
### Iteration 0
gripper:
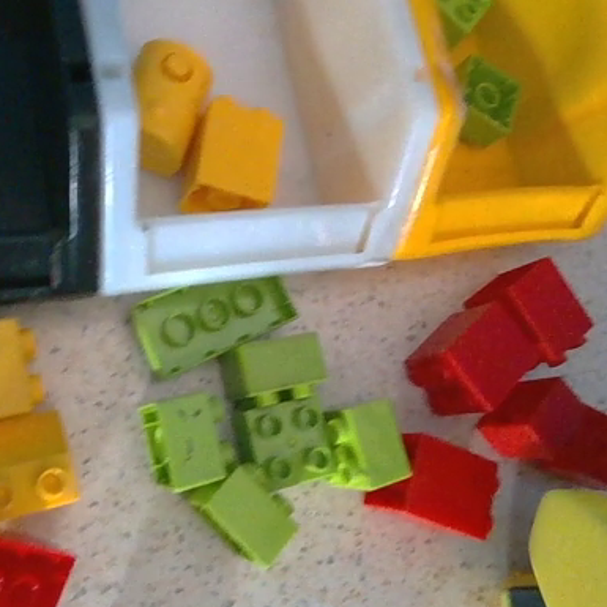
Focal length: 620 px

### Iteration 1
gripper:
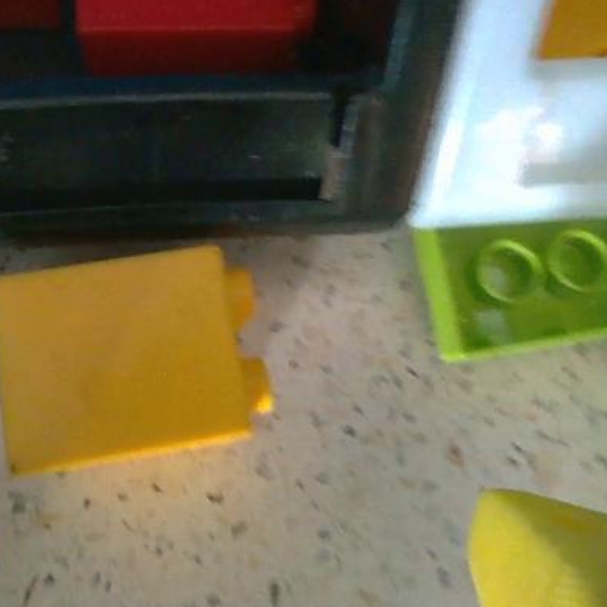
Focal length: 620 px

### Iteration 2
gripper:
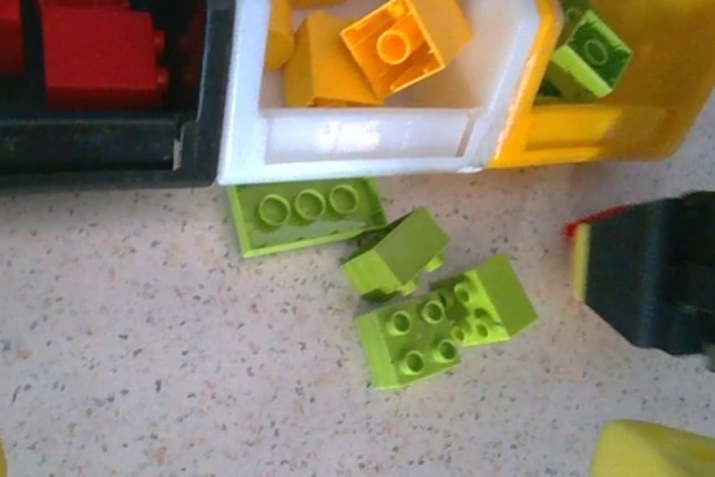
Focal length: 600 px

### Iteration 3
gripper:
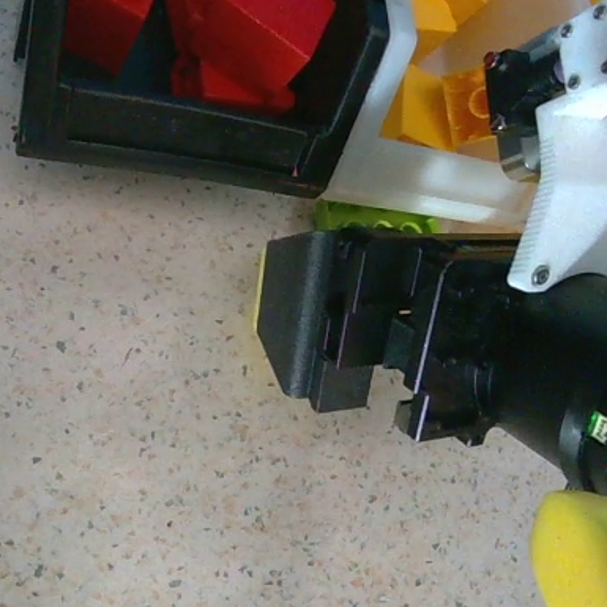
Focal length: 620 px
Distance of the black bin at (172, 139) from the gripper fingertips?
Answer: Distance is 15.6 cm.
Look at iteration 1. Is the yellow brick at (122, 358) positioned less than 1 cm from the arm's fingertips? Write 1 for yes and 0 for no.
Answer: 0
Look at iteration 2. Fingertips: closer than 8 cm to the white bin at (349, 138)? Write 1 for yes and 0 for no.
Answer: 0
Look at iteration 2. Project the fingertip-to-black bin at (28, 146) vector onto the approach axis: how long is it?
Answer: 11.1 cm ahead.
